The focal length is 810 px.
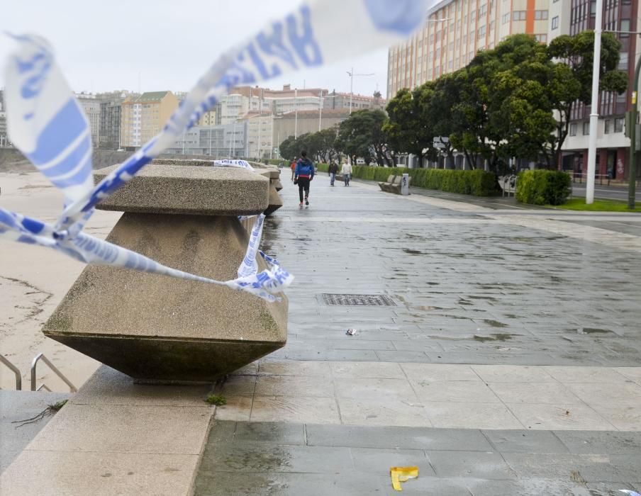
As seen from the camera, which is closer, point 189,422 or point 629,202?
point 189,422

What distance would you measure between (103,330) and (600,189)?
49577 mm

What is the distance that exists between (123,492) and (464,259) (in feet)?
32.6

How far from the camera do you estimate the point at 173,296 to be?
418 cm

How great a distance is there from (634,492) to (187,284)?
91.6 inches

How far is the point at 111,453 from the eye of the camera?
3.39 metres

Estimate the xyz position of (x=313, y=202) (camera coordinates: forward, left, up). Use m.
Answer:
(29.12, 0.27, 1.64)

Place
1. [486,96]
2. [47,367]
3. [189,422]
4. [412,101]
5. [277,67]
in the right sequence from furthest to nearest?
[412,101] > [486,96] > [47,367] > [189,422] > [277,67]

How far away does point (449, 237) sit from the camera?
53.1 ft

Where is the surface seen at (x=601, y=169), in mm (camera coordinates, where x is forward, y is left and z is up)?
(68438, -23713, 6609)

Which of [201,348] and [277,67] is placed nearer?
[277,67]

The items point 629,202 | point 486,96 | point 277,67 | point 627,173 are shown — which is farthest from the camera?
point 627,173

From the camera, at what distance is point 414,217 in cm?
2192

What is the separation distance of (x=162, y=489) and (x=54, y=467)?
489 mm

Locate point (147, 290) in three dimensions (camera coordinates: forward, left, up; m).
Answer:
(4.20, 0.89, -0.22)

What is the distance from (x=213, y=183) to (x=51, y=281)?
7929 mm

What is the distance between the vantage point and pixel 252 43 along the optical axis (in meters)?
1.32

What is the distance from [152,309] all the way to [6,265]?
978 centimetres

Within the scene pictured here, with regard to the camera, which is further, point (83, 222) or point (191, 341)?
point (191, 341)

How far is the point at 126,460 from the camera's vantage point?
11.0ft

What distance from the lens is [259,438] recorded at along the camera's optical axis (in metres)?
3.85

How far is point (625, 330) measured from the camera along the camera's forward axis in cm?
712

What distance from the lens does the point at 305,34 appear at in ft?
4.22
